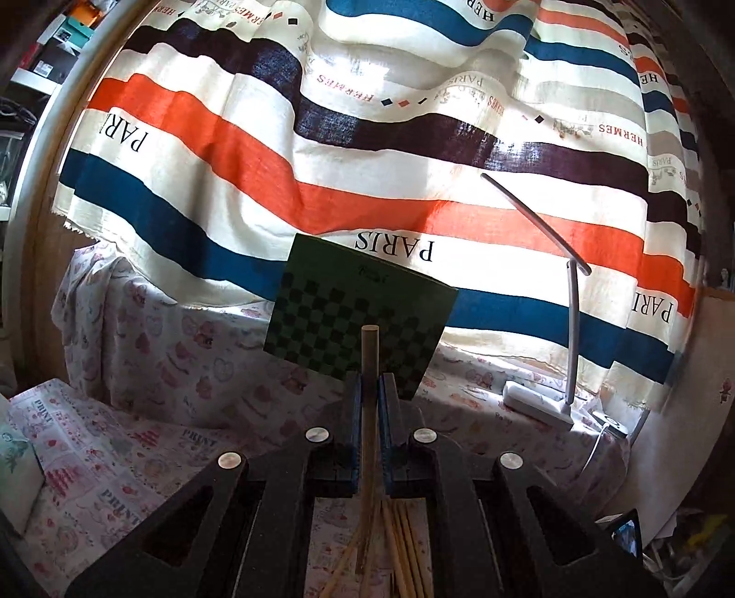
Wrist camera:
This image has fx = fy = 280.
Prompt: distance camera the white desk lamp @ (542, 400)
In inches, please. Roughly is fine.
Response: Somewhere near 14 inches.

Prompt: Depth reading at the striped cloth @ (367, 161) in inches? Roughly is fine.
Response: About 12 inches.

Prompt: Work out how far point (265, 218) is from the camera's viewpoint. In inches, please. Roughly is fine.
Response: I'd say 13 inches.

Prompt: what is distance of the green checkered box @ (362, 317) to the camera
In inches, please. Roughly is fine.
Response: The camera is 11 inches from the green checkered box @ (362, 317).

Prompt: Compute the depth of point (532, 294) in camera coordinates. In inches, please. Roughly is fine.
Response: Its depth is about 16 inches.

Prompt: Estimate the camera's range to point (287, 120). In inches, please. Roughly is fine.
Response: 11 inches from the camera.

